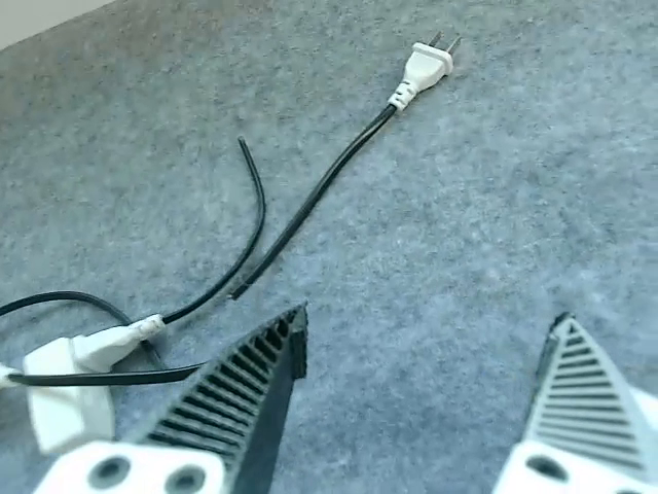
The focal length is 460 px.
[request] Hey, which is nearer the camera, point (458, 236) or point (558, 401)?
[reply] point (558, 401)
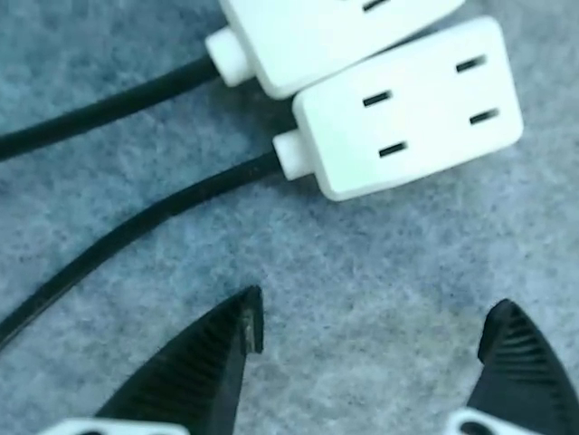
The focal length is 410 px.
[request] Hey, which is nearer the camera, point (193, 397) or point (42, 294)?
[reply] point (193, 397)
